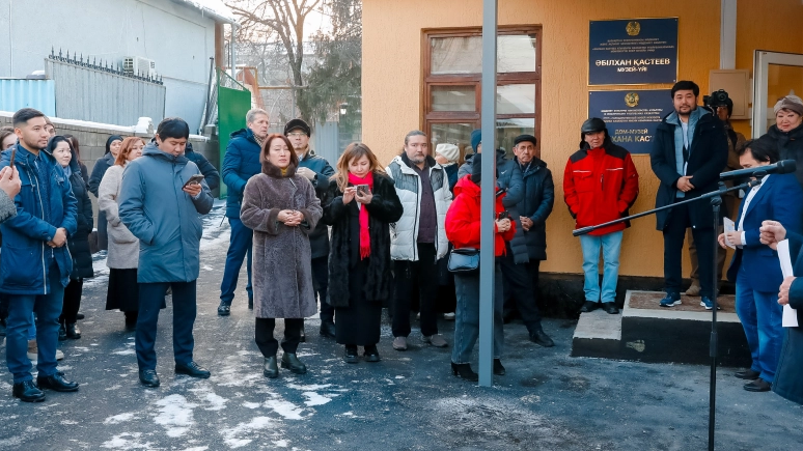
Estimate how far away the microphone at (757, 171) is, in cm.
340.0
